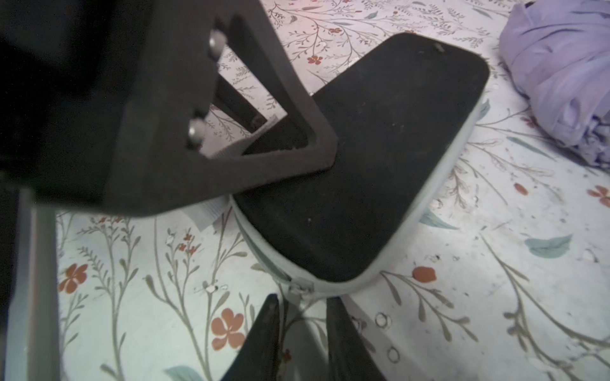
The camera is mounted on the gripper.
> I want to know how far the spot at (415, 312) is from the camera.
The z-distance from the camera to the spot at (415, 312) is 97 millimeters.
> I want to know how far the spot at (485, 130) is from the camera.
The z-distance from the camera to the spot at (485, 130) is 158 millimeters.
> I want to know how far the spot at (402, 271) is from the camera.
The z-distance from the camera to the spot at (402, 271) is 107 millimeters.
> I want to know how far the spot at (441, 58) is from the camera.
The z-distance from the camera to the spot at (441, 58) is 142 millimeters.
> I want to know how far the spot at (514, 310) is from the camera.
The z-distance from the camera to the spot at (514, 310) is 95 millimeters.
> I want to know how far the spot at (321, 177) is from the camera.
The z-distance from the camera to the spot at (321, 177) is 103 millimeters.
